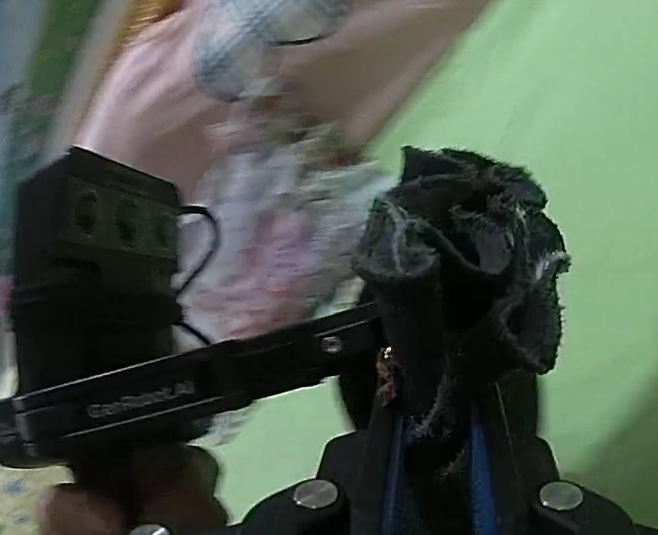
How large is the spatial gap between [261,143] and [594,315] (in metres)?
0.479

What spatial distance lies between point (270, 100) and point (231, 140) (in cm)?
6.8

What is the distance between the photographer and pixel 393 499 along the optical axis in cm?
8.4

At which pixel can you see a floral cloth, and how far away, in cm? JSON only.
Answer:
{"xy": [279, 230], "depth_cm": 62.7}

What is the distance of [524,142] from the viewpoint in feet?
1.310

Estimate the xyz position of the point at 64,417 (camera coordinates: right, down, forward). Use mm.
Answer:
(-83, 46, 151)

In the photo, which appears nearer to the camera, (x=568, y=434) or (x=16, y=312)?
(x=16, y=312)

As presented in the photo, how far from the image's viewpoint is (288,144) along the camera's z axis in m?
0.636

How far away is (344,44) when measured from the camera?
600mm

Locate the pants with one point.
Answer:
(464, 247)

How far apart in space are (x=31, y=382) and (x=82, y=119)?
939 millimetres

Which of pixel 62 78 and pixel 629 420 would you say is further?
pixel 62 78

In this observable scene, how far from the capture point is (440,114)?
56.4cm

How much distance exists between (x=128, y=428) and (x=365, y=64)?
546mm

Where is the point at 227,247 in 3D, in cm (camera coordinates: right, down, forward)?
(-12.6, -2.4, 67.2)

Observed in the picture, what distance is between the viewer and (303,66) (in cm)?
62.3

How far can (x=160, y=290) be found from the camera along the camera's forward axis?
0.701 ft

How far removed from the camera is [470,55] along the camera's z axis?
1.783 ft

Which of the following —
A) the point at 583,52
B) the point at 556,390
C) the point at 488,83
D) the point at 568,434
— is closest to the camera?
the point at 568,434
